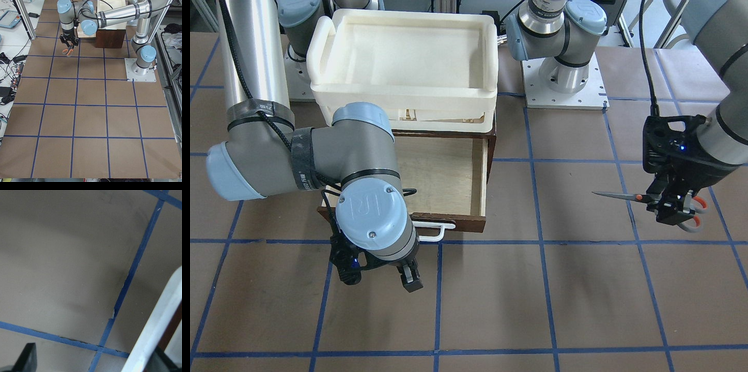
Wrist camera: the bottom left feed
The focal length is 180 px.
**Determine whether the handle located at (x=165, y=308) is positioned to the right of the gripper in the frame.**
yes

